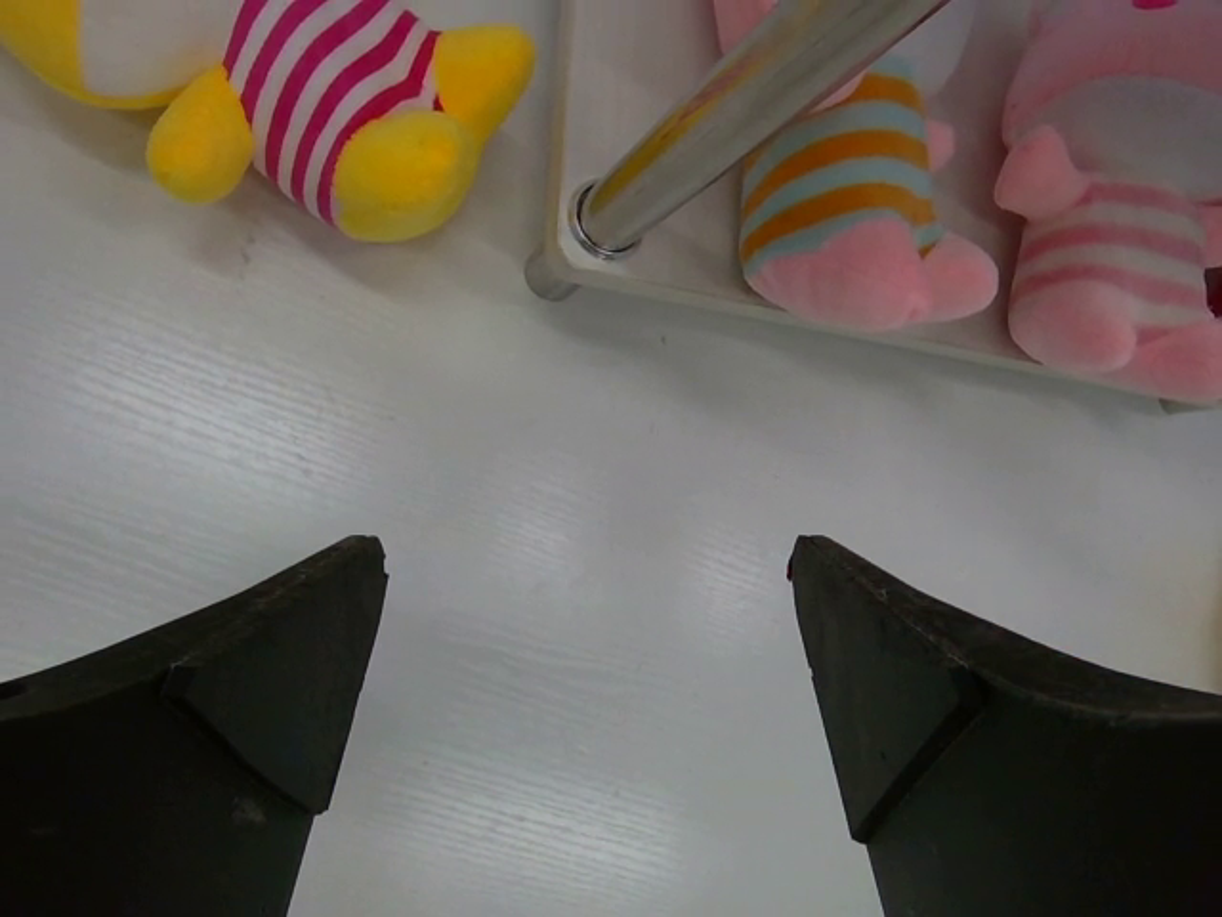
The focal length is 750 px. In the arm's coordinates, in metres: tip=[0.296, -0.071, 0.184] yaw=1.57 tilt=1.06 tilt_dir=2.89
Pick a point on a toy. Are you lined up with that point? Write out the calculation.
Toy: at (367, 109)
Spot straight below the gripper: (428, 555)
Offset right in the image ≈ -0.036 m
Offset up in the image ≈ 0.144 m
Image right, in the arm's axes = (cos(yaw), sin(yaw)) = (cos(1.57), sin(1.57)) = (0.001, 1.000)
Image up, in the arm's axes = (-sin(yaw), cos(yaw)) = (-1.000, 0.001)
Move = offset right × image right + offset up × image up = -0.036 × (0.001, 1.000) + 0.144 × (-1.000, 0.001) = (-0.144, -0.036) m
New position = tip + move = (0.296, -0.071) + (-0.144, -0.036) = (0.152, -0.107) m
Distance to move = √((-0.144)² + (-0.036)²) = 0.148 m
Lined up (within 0.02 m)? 0.148 ≥ 0.02, so no
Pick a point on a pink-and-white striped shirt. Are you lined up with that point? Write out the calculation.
Pink-and-white striped shirt: at (319, 67)
Spot straight below the gripper: (428, 555)
Offset right in the image ≈ -0.051 m
Offset up in the image ≈ 0.155 m
Image right, in the arm's axes = (cos(yaw), sin(yaw)) = (cos(1.57), sin(1.57)) = (0.001, 1.000)
Image up, in the arm's axes = (-sin(yaw), cos(yaw)) = (-1.000, 0.001)
Move = offset right × image right + offset up × image up = -0.051 × (0.001, 1.000) + 0.155 × (-1.000, 0.001) = (-0.155, -0.051) m
New position = tip + move = (0.296, -0.071) + (-0.155, -0.051) = (0.141, -0.122) m
Distance to move = √((-0.155)² + (-0.051)²) = 0.163 m
Lined up (within 0.02 m)? 0.163 ≥ 0.02, so no
